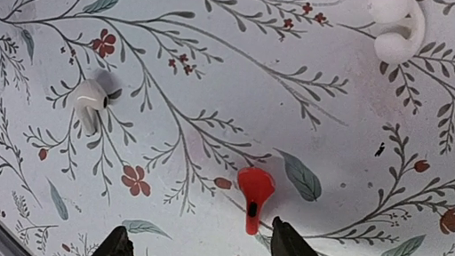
[request] Knock the small red earbud at column 256, row 183 into the white earbud at column 390, row 5: which way does the white earbud at column 390, row 5 go on camera, right or left?
[reply] Right.
[request] To help a person at the camera spot the white earbud at column 390, row 5, should I tell them it's right or left of the small red earbud at column 256, row 183?
[reply] Right.
